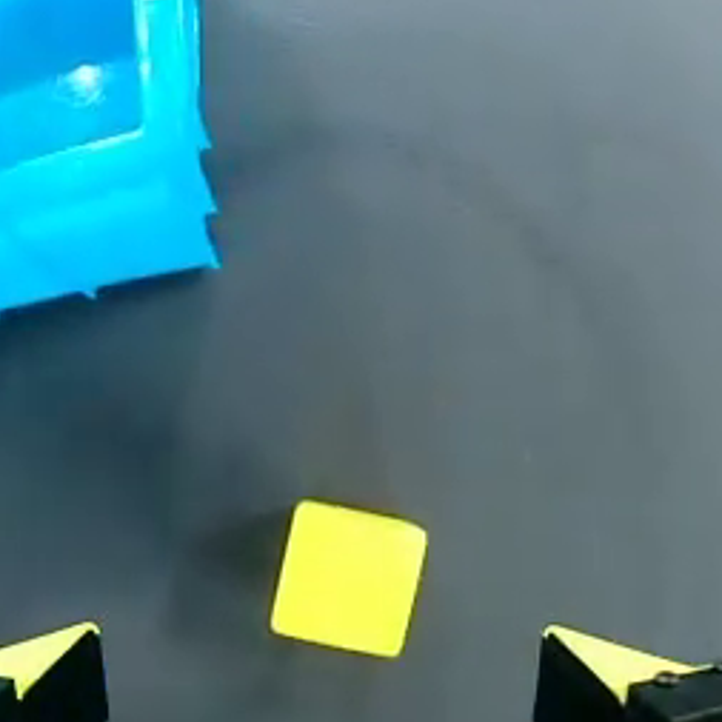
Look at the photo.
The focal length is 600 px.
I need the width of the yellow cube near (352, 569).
about 0.030 metres
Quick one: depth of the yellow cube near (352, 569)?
about 0.130 metres
